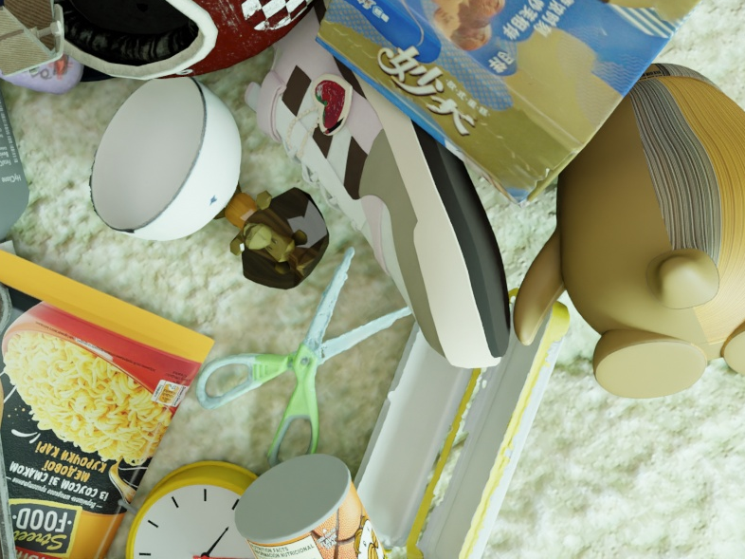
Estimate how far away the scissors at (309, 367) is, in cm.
60.6
